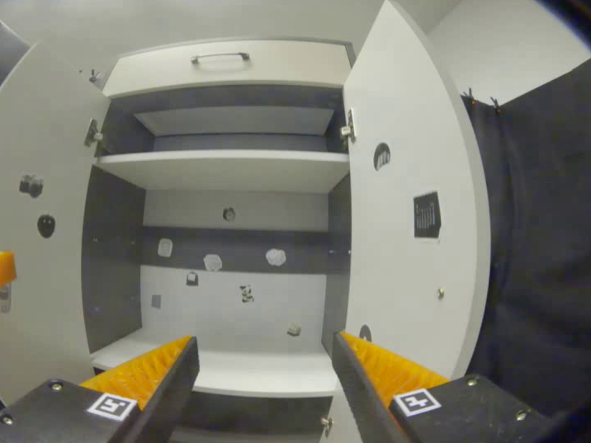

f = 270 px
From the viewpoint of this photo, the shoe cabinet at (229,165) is 0.437 m away.
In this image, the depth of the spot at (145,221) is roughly 0.617 m.
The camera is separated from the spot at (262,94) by 0.436 m.
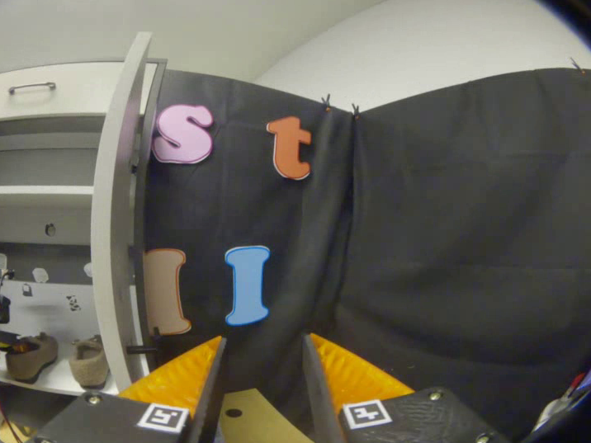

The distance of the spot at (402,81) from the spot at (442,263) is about 0.941 m.
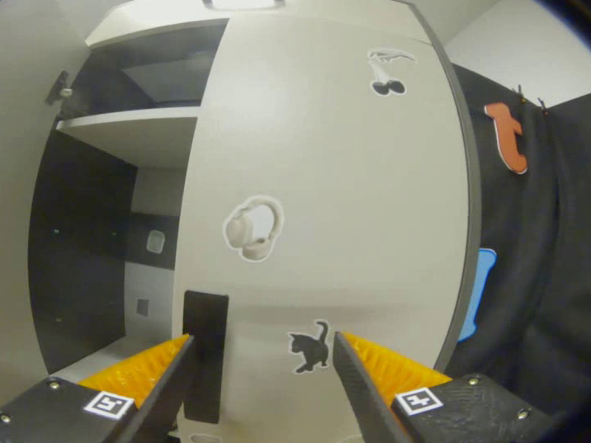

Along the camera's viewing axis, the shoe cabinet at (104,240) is 0.385 m out.
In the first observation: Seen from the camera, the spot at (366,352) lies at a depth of 0.117 m.
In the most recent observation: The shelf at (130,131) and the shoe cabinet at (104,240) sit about 0.239 m from each other.
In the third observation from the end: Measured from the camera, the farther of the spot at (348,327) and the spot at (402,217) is the spot at (348,327).
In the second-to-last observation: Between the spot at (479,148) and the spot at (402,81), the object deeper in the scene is the spot at (402,81).
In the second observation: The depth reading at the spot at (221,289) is 0.744 m.
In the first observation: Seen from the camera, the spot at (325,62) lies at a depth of 0.411 m.
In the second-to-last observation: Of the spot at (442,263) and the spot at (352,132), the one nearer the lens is the spot at (442,263).
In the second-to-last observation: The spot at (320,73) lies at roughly 1.464 m from the camera.
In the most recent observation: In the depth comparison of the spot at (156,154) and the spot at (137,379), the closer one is the spot at (137,379).
